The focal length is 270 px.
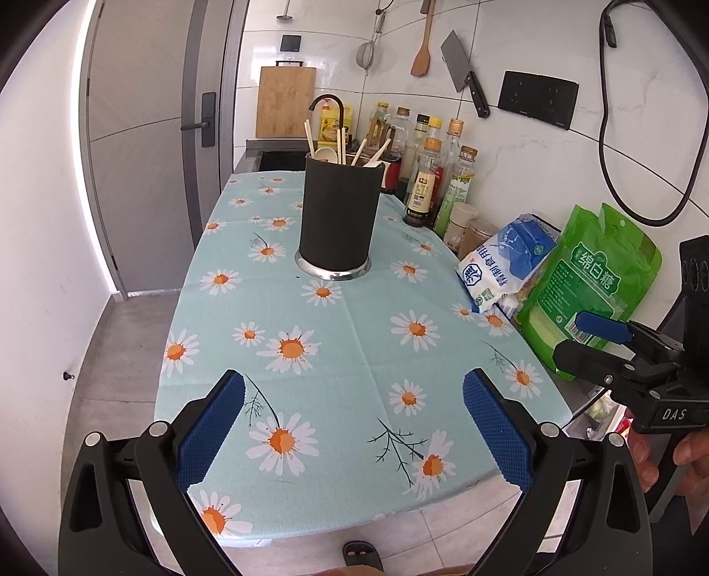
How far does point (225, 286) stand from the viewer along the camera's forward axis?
0.349 m

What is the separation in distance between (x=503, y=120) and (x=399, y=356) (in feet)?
1.570

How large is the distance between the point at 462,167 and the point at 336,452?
52.0cm

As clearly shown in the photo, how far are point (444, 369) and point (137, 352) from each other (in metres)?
1.550

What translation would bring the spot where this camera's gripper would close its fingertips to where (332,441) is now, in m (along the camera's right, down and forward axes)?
(-0.021, 0.093, 0.085)

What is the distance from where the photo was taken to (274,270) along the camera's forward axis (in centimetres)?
39.3

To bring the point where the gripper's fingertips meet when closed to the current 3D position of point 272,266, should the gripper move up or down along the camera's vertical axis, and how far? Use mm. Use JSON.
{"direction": "up", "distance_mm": 80}

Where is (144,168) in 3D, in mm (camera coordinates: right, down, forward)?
(-1081, -654, 967)

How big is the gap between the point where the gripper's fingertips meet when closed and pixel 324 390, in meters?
0.142

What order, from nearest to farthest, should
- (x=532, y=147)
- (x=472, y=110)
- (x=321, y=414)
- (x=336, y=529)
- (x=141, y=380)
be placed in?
(x=336, y=529) → (x=321, y=414) → (x=532, y=147) → (x=472, y=110) → (x=141, y=380)

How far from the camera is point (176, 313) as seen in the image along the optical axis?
295mm

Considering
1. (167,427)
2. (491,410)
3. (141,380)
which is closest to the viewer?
(167,427)

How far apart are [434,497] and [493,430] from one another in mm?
162

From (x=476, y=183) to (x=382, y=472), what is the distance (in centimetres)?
54.7

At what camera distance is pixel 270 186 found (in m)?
0.674

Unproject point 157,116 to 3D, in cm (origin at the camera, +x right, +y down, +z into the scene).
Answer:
(-95.1, -86.2, 83.4)

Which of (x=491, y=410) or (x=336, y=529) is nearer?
(x=491, y=410)

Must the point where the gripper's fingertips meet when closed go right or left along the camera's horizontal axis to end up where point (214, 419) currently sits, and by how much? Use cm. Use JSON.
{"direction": "left", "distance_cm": 4.9}

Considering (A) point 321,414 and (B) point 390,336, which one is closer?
(A) point 321,414

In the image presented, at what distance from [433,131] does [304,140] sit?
82.7 cm

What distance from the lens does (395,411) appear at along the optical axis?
9.74 inches

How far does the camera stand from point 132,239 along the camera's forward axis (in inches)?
46.34

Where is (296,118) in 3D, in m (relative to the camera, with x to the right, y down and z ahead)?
(-0.278, -0.827, 1.054)

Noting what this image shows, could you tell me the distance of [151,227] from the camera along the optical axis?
3.891ft

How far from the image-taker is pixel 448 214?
52.6cm

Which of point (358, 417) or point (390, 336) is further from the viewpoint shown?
point (390, 336)

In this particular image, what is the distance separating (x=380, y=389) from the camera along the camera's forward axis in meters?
0.266
